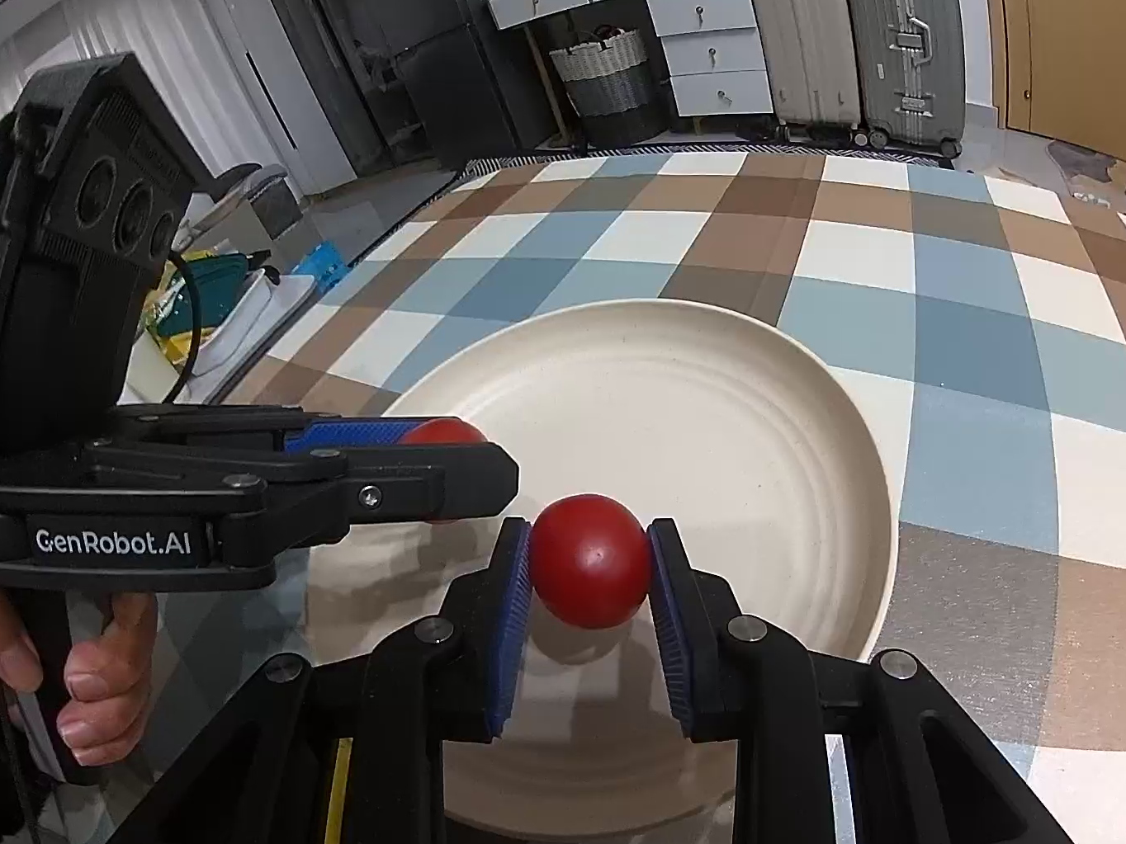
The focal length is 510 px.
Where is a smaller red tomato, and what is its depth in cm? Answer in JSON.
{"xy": [589, 553], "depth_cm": 10.7}
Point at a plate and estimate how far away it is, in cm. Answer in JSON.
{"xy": [685, 411], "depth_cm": 18.9}
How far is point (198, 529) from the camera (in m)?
0.06
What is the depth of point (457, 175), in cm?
206.2
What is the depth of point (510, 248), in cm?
34.4
